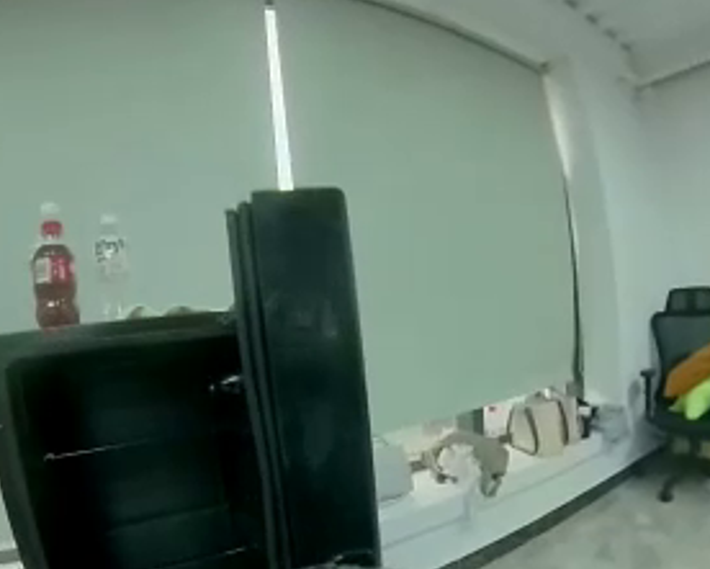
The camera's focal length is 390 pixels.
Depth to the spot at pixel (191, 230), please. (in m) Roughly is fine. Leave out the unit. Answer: 1.2
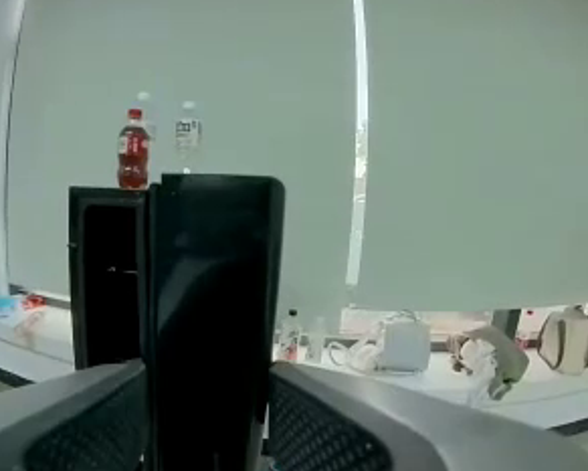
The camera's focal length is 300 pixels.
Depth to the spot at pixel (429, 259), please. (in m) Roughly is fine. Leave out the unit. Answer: 1.3
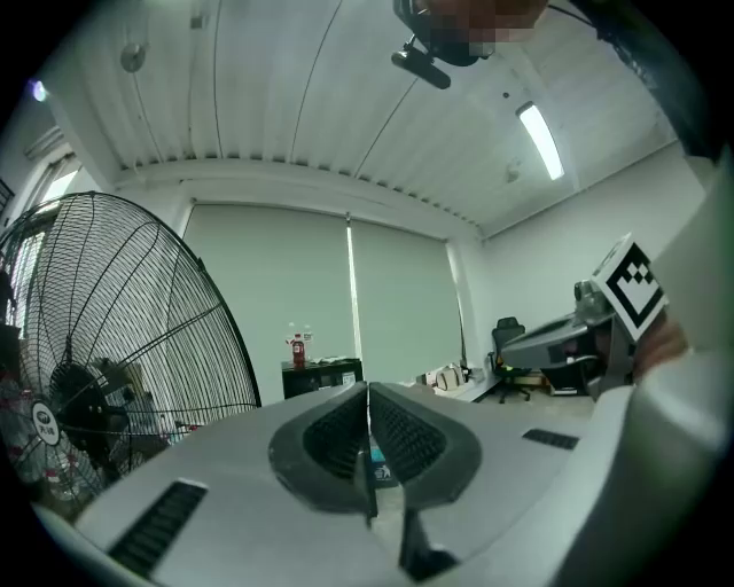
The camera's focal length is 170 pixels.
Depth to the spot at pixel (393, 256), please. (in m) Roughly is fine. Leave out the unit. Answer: 2.1
